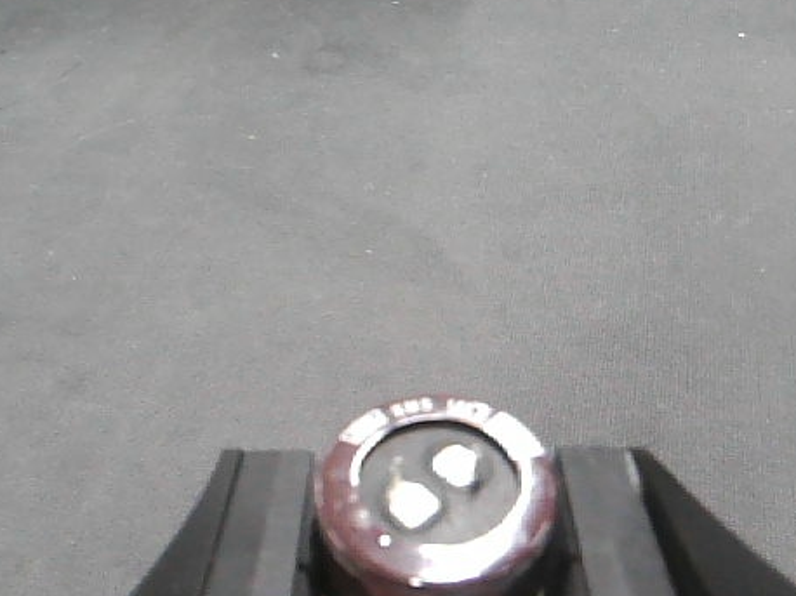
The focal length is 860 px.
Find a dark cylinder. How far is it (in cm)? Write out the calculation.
Pixel: (435, 485)
Edge pixels: (329, 560), (541, 560)
Apparent size = 541 − 329 = 212 px
Real size ≈ 2.3 cm
Distance from the camera = focal length × real size / apparent size = 860 × 2.3 / 212 = 9.3 cm
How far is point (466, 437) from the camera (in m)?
0.106
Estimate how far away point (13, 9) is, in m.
0.908
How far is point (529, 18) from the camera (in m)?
0.816
